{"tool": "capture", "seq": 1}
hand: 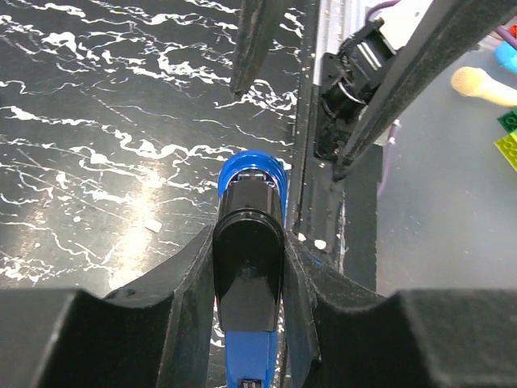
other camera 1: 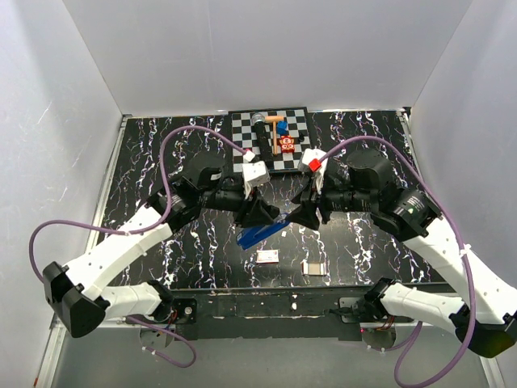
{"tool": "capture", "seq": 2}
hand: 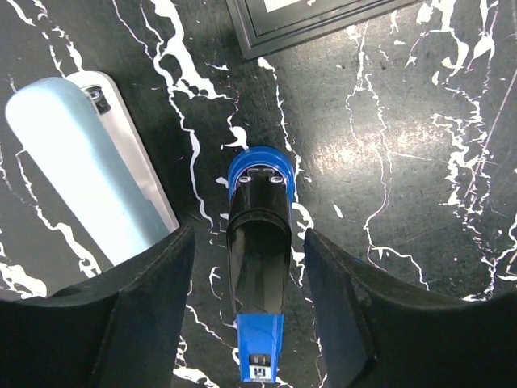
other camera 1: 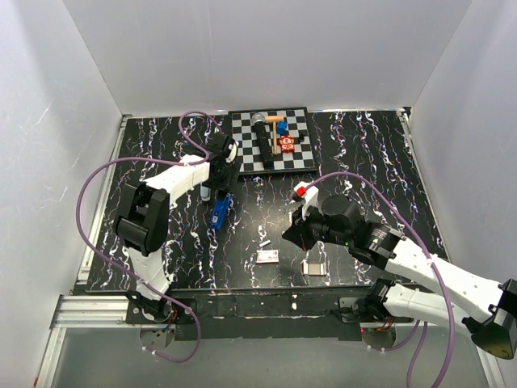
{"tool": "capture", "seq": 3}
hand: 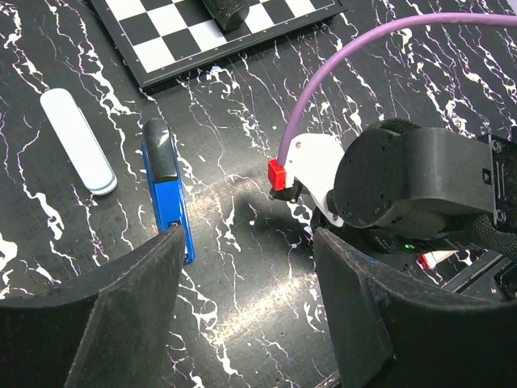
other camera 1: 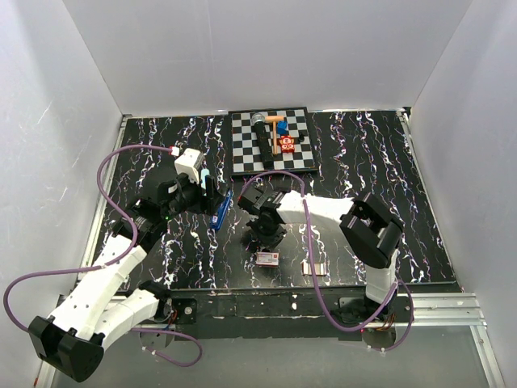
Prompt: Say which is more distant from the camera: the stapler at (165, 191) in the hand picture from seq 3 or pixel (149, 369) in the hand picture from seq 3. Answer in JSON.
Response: {"result": "stapler at (165, 191) in the hand picture from seq 3"}

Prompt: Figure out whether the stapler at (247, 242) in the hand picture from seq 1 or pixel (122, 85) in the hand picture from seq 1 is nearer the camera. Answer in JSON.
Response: {"result": "stapler at (247, 242) in the hand picture from seq 1"}

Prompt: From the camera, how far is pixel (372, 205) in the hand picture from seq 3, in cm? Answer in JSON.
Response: {"result_cm": 16.7}

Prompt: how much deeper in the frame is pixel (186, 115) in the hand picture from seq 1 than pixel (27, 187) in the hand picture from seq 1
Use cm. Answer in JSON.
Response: {"result_cm": 7.6}

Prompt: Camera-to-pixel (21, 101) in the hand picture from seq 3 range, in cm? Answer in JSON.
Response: {"result_cm": 33.7}

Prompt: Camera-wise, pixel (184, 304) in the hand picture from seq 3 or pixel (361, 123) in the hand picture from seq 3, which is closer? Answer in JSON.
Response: {"result": "pixel (184, 304) in the hand picture from seq 3"}

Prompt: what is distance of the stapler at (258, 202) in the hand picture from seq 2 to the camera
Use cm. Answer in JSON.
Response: {"result_cm": 13.6}

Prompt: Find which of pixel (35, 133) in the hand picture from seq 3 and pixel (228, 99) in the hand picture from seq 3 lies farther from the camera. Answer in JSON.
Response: {"result": "pixel (228, 99) in the hand picture from seq 3"}

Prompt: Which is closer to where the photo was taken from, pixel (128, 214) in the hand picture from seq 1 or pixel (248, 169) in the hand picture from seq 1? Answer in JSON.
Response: {"result": "pixel (248, 169) in the hand picture from seq 1"}

